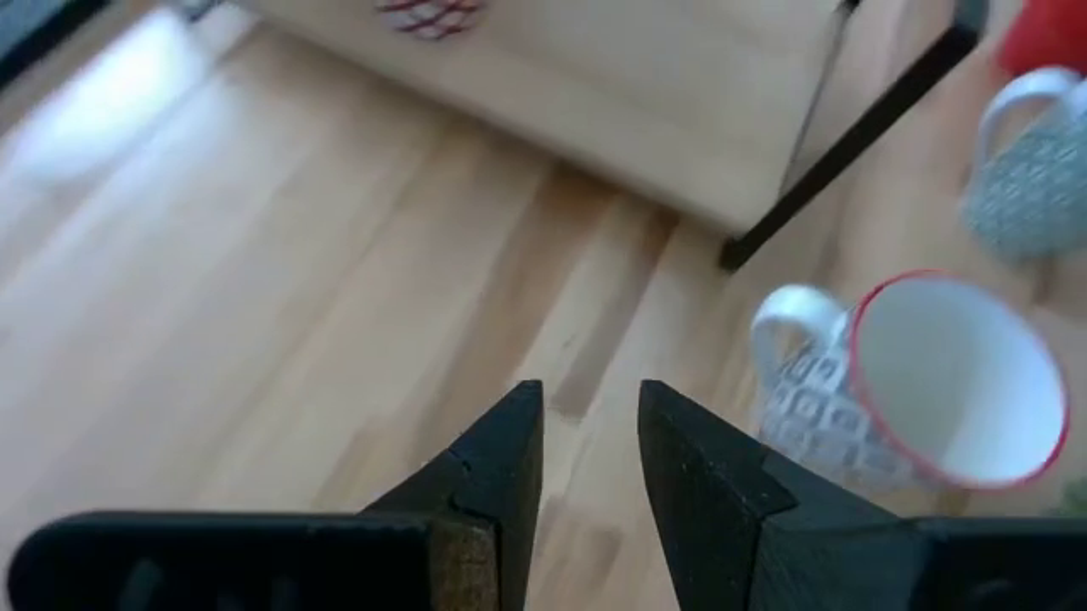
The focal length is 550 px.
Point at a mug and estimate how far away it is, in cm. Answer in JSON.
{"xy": [919, 396], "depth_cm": 21.8}
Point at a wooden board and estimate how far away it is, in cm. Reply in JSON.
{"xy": [658, 87], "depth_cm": 33.1}
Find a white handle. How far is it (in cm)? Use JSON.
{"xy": [799, 306], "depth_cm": 22.8}
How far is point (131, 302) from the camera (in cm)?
29.8
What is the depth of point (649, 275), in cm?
33.3
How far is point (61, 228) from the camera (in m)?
0.310
